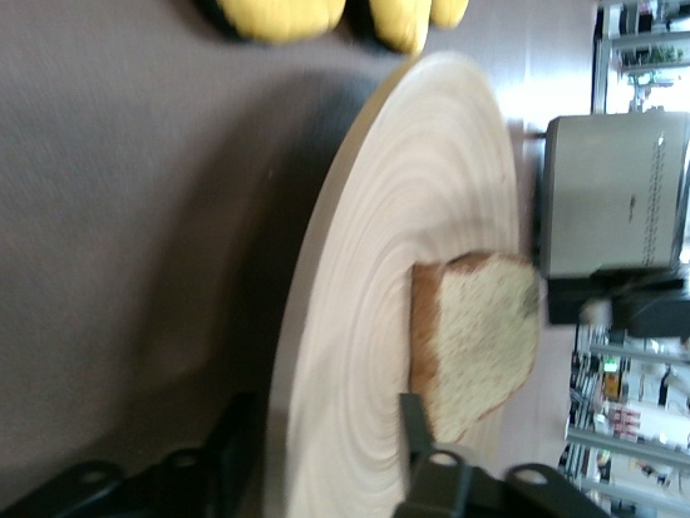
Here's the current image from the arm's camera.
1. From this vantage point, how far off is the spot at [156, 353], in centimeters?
About 15.0 cm from the camera.
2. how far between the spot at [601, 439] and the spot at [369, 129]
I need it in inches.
My estimate is 61.0 in.
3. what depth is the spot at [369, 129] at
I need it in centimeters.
About 16.9 cm.
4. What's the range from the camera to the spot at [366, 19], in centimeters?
It's 24.0 cm away.
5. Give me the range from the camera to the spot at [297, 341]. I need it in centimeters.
It's 14.1 cm away.
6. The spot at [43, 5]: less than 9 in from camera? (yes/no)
yes
